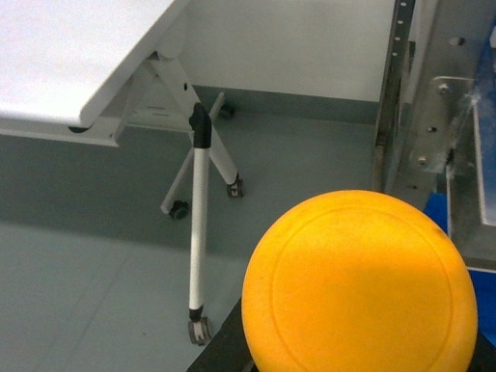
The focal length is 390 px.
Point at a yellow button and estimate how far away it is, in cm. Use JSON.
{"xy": [361, 295], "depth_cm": 6.4}
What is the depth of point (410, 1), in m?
0.89
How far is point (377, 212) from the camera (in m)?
0.07
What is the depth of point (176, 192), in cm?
117.0
